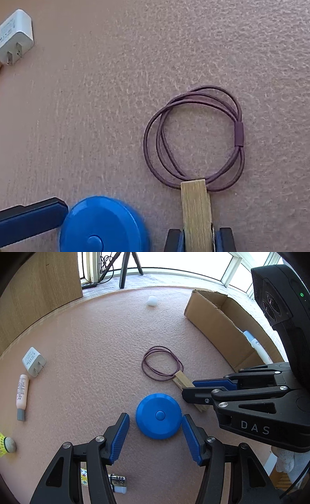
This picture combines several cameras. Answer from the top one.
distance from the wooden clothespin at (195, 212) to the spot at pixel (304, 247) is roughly 5.1 centimeters
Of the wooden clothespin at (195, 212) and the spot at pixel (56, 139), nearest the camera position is the wooden clothespin at (195, 212).
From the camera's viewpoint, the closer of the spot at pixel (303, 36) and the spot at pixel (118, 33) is the spot at pixel (303, 36).
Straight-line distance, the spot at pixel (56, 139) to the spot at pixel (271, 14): 15.6 centimeters.
